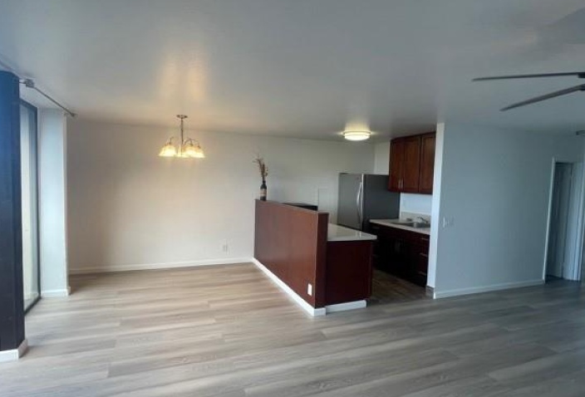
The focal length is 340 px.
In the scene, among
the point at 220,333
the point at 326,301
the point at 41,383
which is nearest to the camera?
the point at 41,383

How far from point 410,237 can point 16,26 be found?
478 centimetres

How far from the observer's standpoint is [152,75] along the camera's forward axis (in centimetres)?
269

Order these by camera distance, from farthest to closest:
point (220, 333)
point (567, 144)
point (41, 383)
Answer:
point (567, 144) → point (220, 333) → point (41, 383)

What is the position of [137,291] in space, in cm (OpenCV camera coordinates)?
(-203, 123, 447)

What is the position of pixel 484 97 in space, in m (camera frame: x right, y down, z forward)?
(1.75, -0.92, 3.03)

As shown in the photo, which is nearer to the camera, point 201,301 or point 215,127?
point 201,301

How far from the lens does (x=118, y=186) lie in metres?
5.30

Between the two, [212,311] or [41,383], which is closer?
[41,383]

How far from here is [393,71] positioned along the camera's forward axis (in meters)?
2.38

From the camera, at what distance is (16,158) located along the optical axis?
2799mm

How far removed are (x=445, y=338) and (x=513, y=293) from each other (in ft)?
7.05

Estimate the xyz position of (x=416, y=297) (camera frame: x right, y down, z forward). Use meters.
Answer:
(1.67, 1.33, 4.45)

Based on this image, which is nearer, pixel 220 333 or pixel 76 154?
pixel 220 333

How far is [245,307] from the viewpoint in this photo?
4.02 m

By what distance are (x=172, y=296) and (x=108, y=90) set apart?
8.31 ft

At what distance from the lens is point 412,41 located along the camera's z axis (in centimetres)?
187

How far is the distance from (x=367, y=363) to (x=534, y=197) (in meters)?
3.94

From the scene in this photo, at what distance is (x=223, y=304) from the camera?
410 cm

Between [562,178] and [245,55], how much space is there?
5846 millimetres

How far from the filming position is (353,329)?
11.4 feet

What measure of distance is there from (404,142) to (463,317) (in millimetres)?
2893

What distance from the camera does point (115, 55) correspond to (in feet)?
7.38
